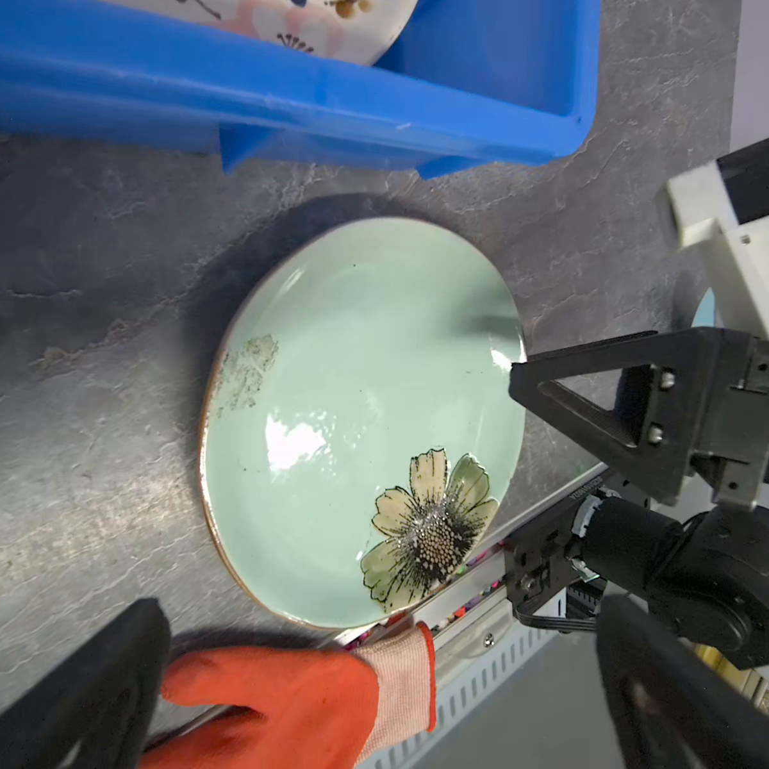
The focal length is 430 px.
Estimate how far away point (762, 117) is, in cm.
41.5
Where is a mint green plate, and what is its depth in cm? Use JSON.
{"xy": [361, 418], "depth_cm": 22.7}
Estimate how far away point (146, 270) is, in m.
0.170
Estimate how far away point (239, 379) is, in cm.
17.9
